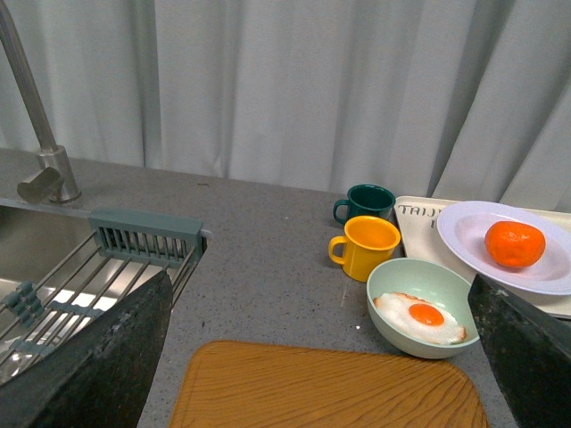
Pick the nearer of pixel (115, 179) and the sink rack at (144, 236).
The sink rack at (144, 236)
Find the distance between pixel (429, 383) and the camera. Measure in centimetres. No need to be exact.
36 centimetres
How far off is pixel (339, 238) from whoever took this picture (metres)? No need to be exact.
0.48 metres
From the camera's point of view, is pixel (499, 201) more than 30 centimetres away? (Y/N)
Y
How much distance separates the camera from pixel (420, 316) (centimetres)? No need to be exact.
41 centimetres
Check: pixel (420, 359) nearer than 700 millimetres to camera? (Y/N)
Y
